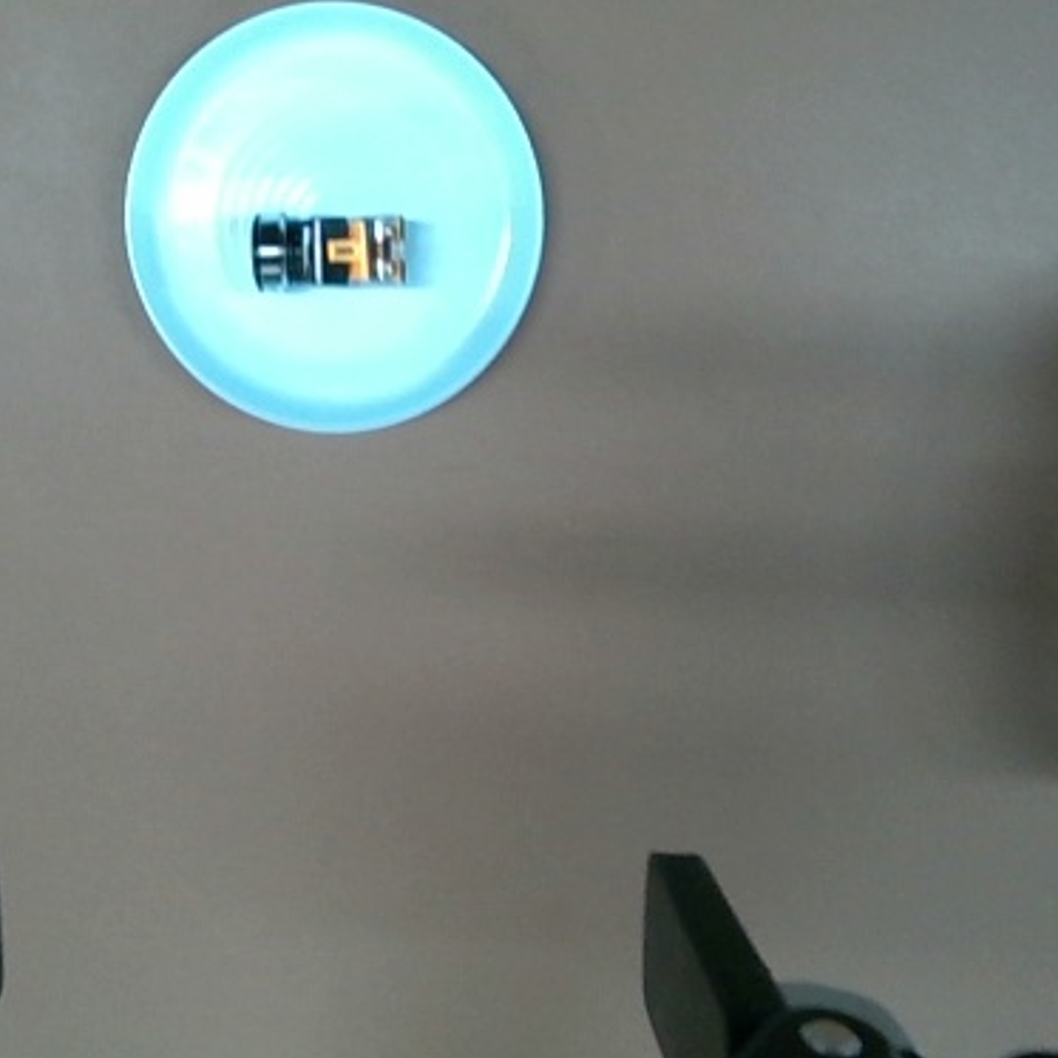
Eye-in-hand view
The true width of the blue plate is 18.5 centimeters.
